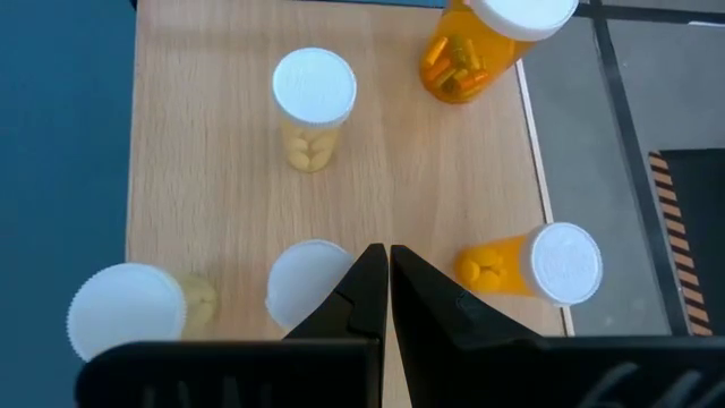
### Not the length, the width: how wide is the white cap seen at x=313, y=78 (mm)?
26mm

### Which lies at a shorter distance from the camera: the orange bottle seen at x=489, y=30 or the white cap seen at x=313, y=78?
the white cap

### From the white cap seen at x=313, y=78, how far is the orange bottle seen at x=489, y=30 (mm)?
74mm

